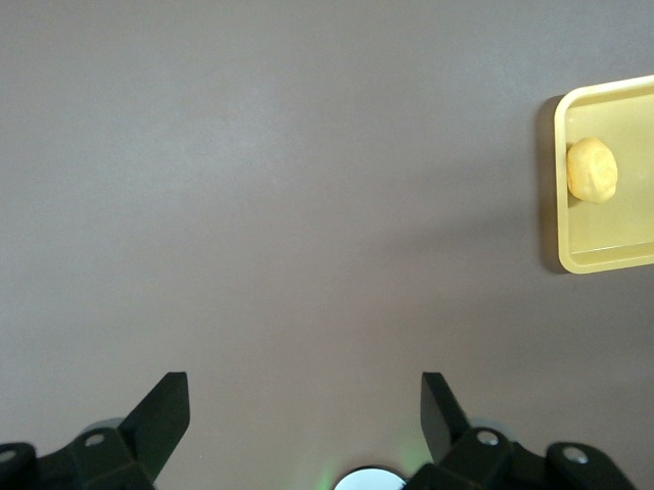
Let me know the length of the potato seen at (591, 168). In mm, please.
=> about 87 mm
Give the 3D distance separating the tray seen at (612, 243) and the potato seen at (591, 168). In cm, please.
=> about 13.5 cm
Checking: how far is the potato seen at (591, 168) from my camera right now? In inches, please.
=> about 20.8 in
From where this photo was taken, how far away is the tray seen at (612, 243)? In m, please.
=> about 0.587 m
